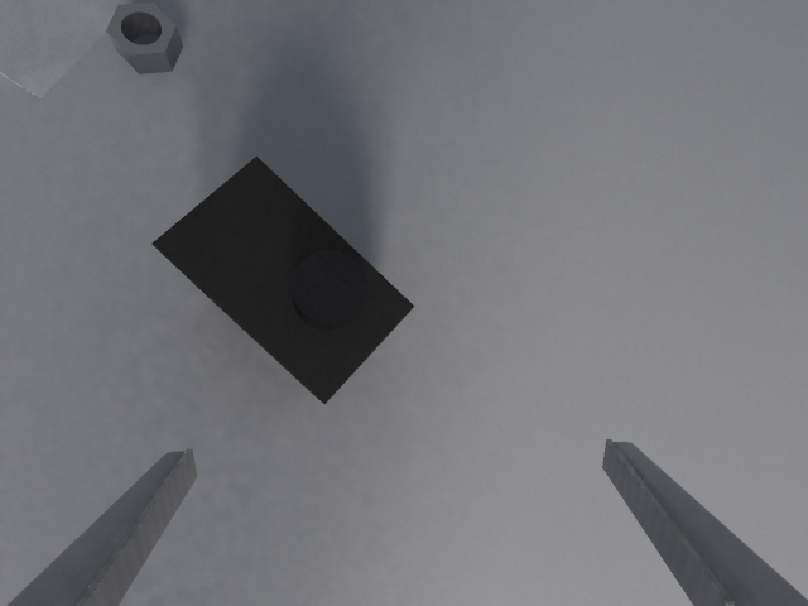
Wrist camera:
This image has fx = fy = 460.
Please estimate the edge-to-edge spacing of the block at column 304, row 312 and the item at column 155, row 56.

9 cm

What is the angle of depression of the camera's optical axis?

74°

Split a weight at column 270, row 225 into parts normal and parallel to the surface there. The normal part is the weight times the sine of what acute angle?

90°

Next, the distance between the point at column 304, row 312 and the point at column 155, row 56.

17 cm

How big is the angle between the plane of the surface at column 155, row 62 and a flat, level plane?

90°

